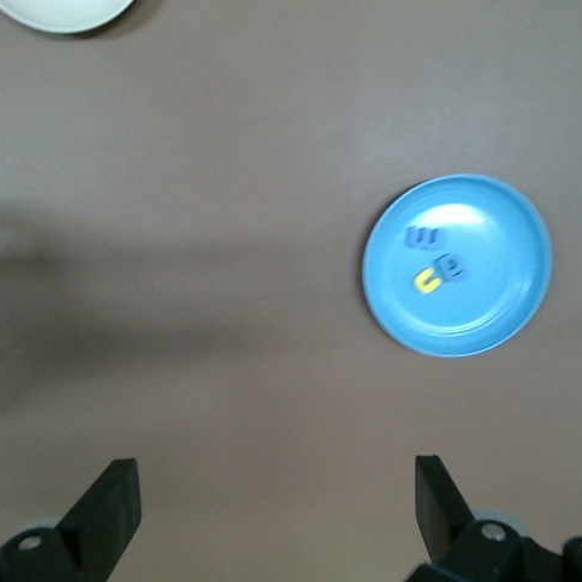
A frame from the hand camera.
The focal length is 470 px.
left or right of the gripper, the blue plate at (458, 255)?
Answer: In this image, the blue plate at (458, 255) sits on the gripper's right.
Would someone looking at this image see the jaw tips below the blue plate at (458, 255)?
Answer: Yes.
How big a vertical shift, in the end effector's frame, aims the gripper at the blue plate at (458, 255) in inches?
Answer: To bring the jaws onto the blue plate at (458, 255) vertically in the wrist view, the gripper should travel 2.4 inches up.
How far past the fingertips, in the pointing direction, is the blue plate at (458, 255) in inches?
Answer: The along-axis distance from the fingertips to the blue plate at (458, 255) works out to 14.0 inches.
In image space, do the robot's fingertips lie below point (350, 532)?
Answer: No.
